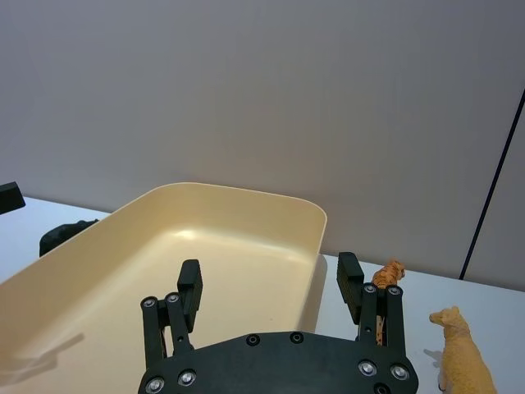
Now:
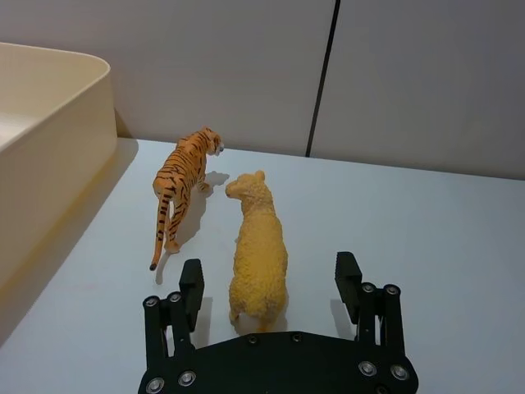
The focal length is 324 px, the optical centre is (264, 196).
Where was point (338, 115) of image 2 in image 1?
[493, 249]
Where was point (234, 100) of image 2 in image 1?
[402, 232]
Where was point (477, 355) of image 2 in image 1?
out of view
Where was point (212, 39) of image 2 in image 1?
[393, 191]
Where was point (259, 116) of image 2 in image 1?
[421, 245]
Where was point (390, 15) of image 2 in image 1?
out of view
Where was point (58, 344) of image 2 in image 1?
out of view
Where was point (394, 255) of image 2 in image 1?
out of view
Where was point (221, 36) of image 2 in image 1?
[399, 190]
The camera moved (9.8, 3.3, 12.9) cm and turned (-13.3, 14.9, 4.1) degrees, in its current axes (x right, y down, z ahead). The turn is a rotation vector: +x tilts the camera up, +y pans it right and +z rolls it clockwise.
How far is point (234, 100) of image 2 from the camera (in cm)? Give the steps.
In image 1: (402, 232)
Lens distortion: small
Without the rotation = (402, 232) rotated by (13.3, -14.9, -4.1) degrees = (310, 150)
Disparity in x = 310 − 234 = 76 px
Pixels from centre = 310 − 264 = 46 px
Depth = (focal length × move right − pixels from centre × move ahead) / disparity = (324 × 9.8 − 46 × 12.9) / 76 = (3175.2 − 593.4) / 76 = 2581.8 / 76 = 34.0 cm
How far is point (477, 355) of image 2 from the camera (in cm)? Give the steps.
In image 1: out of view, so can't triangulate
Depth ≈ 20.3 cm
